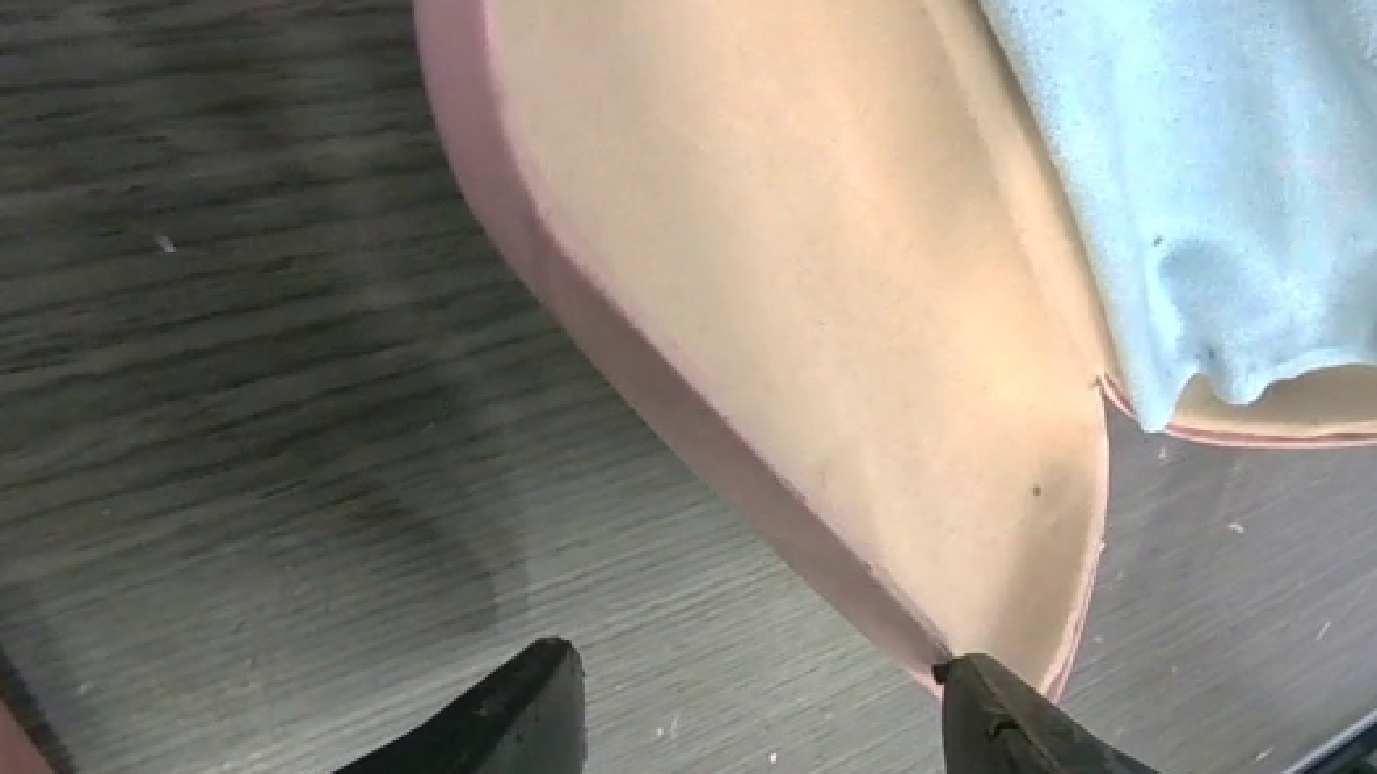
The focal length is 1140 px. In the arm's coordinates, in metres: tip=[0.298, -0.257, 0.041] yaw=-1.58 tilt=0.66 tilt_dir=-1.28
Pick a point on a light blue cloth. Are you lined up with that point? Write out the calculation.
Light blue cloth: pixel (1262, 122)
Where the gripper would land if it went straight down: (652, 555)
Gap right in the image ≈ 0.080 m
Gap up in the image ≈ 0.055 m
Image right, in the arm's axes = (cos(yaw), sin(yaw)) = (cos(-1.58), sin(-1.58)) = (-0.009, -1.000)
Image up, in the arm's axes = (-sin(yaw), cos(yaw)) = (1.000, -0.009)
Move = gap right × image right + gap up × image up = 0.080 × (-0.009, -1.000) + 0.055 × (1.000, -0.009) = (0.054, -0.080) m
New position = tip + move = (0.298, -0.257) + (0.054, -0.080) = (0.352, -0.337) m
Length of the move = √(0.054² + (-0.080)²) = 0.097 m
Lined up (within 0.02 m)? 0.097 ≥ 0.02, so no
